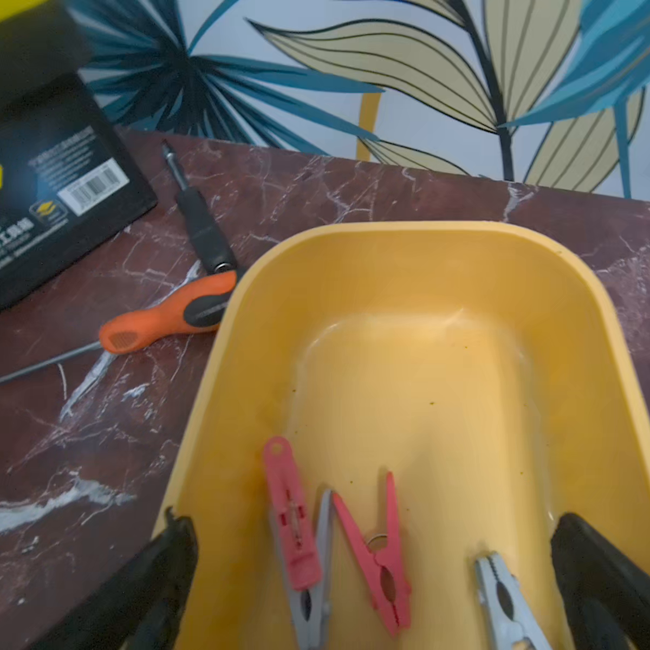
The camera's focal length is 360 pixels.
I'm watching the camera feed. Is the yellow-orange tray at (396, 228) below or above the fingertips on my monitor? Above
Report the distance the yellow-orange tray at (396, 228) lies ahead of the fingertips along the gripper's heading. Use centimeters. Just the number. 11.7
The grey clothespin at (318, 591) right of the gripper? No
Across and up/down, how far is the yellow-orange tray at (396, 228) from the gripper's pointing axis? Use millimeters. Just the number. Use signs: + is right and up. (10, 46)
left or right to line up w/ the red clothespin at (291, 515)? left
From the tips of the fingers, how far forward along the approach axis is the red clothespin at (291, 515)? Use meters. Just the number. 0.047
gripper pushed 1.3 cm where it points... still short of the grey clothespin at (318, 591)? Yes
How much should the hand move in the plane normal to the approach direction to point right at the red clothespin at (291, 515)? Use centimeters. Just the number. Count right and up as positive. (-3.8, -5.8)
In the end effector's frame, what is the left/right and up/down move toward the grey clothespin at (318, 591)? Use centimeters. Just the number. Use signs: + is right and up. (-2.4, -7.3)
